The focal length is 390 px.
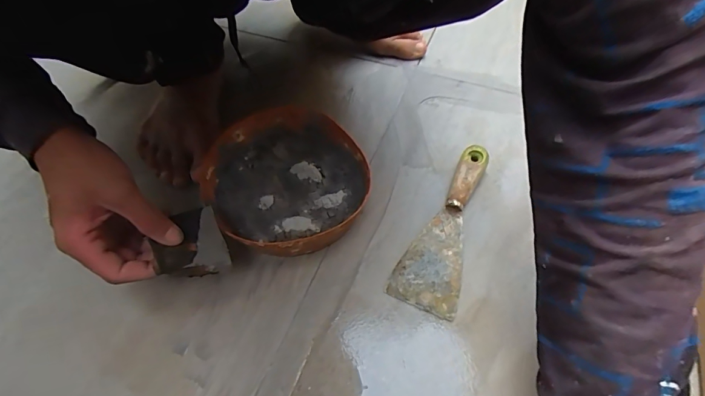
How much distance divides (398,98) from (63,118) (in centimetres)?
38.6

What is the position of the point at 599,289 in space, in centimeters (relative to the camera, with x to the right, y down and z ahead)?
(14.4, 5.3, 22.8)

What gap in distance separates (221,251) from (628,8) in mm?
330

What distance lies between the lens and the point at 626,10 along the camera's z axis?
19.4cm

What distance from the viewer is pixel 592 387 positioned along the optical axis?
0.228m

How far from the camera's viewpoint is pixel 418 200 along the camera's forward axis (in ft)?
1.465

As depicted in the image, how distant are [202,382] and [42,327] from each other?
0.181 m

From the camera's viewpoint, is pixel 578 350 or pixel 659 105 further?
pixel 578 350

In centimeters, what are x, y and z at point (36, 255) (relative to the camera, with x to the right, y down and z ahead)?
(-34.4, 6.3, 42.6)

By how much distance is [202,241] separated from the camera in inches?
13.85

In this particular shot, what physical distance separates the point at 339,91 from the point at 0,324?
1.517ft

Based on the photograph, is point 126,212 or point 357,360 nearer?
point 126,212

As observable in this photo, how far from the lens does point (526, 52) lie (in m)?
0.266

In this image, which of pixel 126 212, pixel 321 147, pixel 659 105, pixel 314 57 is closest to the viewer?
pixel 659 105

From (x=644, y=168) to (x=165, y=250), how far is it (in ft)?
1.130

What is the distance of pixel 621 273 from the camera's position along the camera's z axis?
0.221 metres

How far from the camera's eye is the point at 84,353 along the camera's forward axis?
0.364 m

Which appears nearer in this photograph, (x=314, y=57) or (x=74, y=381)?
(x=74, y=381)

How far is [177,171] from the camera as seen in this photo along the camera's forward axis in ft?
1.537

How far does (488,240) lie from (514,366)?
0.127m

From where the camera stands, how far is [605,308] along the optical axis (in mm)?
227

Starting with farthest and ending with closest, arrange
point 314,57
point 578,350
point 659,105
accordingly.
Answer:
1. point 314,57
2. point 578,350
3. point 659,105

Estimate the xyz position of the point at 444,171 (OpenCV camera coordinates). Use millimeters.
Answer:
(111, -32, 472)
